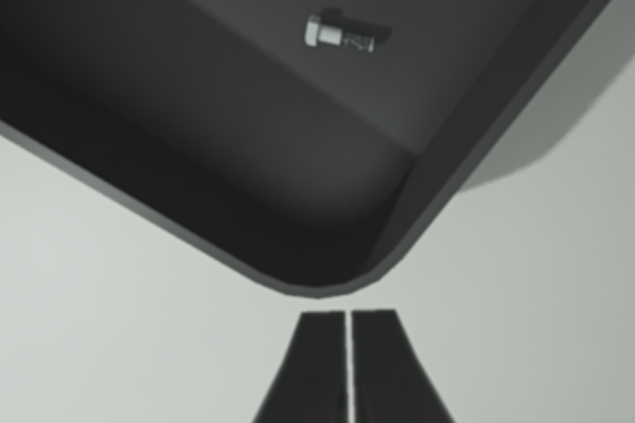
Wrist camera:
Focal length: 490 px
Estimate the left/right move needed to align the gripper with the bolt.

Left 0.4 centimetres.

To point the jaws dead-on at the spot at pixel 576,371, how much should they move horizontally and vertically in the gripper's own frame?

Right 12.9 centimetres; down 11.1 centimetres.

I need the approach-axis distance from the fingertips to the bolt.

12.9 centimetres.

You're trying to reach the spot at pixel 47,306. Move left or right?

Left.

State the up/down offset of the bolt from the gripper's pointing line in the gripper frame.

Up 6.0 centimetres.

